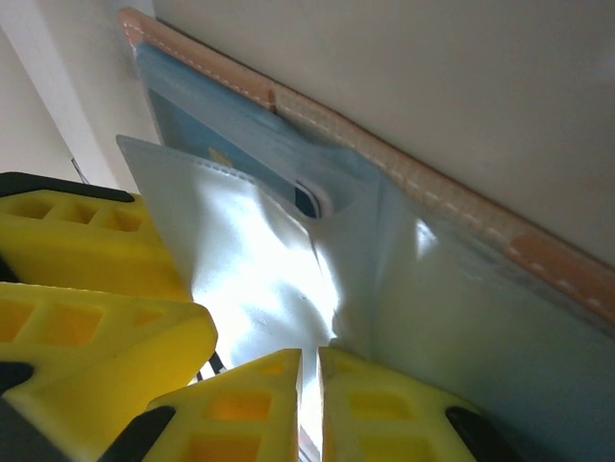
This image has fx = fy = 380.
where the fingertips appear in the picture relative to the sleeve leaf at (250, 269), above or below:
Below
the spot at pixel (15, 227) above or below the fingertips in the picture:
Above
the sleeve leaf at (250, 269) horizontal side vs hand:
Left
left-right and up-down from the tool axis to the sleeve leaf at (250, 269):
Left by 1.5 cm and up by 2.4 cm
